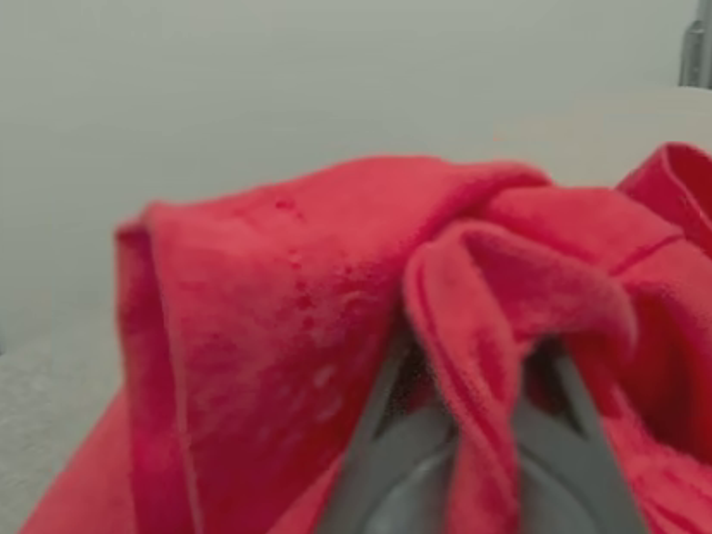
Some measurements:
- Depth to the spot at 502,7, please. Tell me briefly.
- Roughly 0.869m from the viewpoint.
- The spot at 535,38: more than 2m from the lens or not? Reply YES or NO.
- NO
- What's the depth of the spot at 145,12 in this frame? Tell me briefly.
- 0.649m.
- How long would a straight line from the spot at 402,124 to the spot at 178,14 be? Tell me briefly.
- The distance is about 0.261m.
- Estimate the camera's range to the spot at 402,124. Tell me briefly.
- Looks like 0.847m.
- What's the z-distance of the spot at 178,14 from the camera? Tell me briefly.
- 0.666m.
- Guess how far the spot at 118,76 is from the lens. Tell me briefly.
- 0.659m.
